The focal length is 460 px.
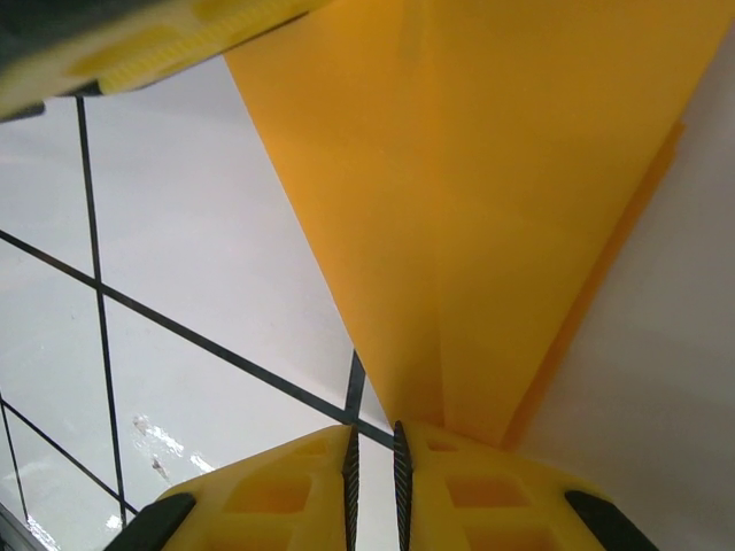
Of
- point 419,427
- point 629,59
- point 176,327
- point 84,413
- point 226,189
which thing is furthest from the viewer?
point 84,413

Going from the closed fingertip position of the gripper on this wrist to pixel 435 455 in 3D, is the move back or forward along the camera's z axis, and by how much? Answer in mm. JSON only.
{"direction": "back", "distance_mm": 19}

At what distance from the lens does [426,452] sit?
2.95 inches

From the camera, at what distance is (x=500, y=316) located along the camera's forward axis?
8.1cm

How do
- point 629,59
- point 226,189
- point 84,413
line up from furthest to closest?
1. point 84,413
2. point 226,189
3. point 629,59

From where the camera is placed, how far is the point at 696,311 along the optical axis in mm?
66

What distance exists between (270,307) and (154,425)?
8.1cm

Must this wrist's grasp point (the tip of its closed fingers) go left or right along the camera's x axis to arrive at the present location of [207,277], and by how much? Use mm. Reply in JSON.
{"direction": "left", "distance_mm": 44}

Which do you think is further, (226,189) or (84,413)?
(84,413)

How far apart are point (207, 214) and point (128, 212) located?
0.034 meters

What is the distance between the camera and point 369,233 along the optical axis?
3.53 inches

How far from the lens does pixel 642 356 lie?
7.2cm

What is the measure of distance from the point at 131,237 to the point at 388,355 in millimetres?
87

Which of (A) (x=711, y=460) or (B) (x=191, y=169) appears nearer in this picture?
(A) (x=711, y=460)

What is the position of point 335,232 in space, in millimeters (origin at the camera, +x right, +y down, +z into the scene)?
(-6, -10, 94)

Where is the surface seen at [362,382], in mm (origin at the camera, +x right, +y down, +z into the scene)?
(-1, 23, 102)

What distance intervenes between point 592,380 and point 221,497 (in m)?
0.062

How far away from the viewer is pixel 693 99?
0.196 ft

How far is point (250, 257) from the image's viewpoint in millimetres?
109

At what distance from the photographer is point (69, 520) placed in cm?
22.9

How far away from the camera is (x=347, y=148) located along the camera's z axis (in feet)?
0.283

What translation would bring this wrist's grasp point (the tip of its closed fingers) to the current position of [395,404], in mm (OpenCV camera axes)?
(4, -7, 6)

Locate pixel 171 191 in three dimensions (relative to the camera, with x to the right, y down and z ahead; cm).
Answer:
(-5.1, -2.3, 11.7)

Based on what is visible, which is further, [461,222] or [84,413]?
[84,413]

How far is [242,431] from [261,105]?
0.090 meters

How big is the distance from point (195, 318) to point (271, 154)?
56 millimetres

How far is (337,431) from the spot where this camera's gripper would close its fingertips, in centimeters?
1.3
